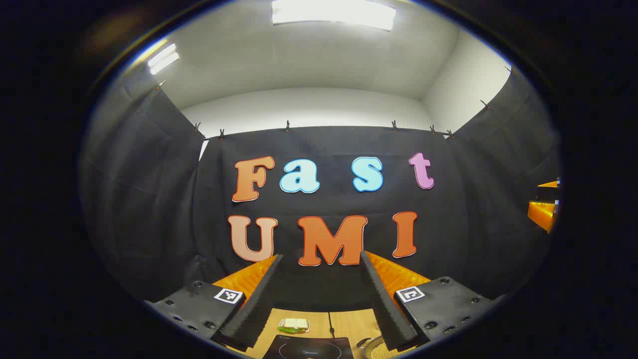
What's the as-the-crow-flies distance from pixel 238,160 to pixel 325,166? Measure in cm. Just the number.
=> 60
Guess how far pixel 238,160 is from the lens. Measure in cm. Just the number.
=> 98
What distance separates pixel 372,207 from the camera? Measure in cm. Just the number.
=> 79
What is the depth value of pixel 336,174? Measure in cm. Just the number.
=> 89
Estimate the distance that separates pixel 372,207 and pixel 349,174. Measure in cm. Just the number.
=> 25
